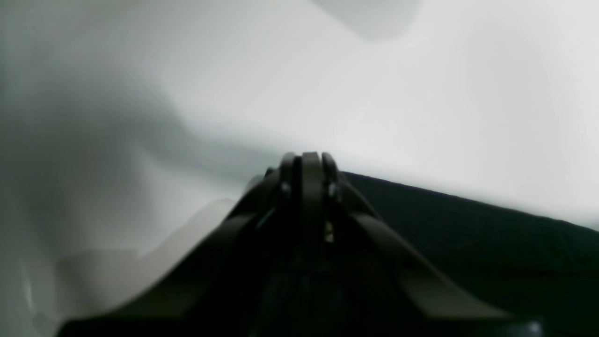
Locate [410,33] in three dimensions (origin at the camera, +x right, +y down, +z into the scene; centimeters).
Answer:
(10.8, -14.0, 25.7)

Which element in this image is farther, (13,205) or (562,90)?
(562,90)

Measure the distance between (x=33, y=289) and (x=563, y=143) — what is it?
47.6 centimetres

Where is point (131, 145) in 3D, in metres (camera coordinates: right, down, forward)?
(-0.143, -0.021, 0.208)

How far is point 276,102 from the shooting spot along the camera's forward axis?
228 millimetres

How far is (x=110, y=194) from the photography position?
0.654 feet

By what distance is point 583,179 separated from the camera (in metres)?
0.243

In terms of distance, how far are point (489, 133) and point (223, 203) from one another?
0.835 feet

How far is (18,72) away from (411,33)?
0.355 meters

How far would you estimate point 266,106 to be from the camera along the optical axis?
0.226 m

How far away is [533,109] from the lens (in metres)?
0.254

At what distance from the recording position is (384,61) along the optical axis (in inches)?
9.73

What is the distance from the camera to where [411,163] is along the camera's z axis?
229mm

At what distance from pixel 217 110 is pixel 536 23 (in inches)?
14.03

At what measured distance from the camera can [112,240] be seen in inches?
7.61

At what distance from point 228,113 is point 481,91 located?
24.6 centimetres

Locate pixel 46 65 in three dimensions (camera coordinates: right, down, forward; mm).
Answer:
(-219, -89, 210)

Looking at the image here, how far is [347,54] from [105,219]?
0.252m

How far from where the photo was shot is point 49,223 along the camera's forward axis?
191 millimetres
